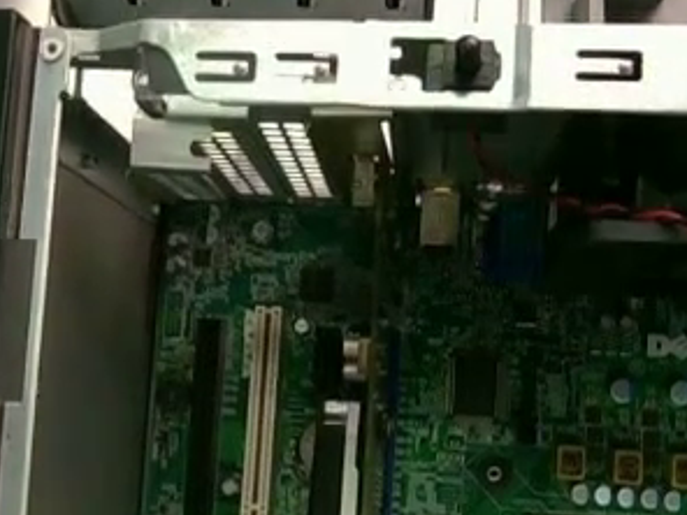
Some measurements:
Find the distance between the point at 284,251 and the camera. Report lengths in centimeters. 32.5
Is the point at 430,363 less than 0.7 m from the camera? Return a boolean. true
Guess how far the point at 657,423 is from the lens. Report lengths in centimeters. 30.6
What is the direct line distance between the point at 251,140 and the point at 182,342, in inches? 4.2
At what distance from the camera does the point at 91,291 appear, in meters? 0.267
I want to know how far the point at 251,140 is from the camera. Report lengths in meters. 0.240
